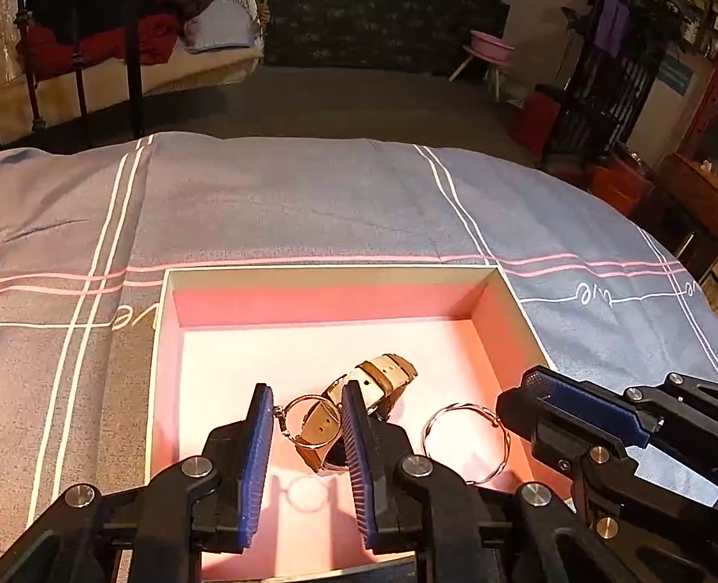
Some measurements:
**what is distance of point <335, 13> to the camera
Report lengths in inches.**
The camera is 76.2 inches from point <335, 13>.

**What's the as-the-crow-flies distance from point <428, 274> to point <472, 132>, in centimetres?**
Close to 195.3 centimetres.

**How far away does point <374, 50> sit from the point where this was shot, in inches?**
I'd say 87.5 inches.

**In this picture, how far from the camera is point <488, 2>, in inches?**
Close to 89.8 inches.

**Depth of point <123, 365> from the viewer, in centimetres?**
19.6 centimetres or so.

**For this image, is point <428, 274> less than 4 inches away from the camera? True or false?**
false

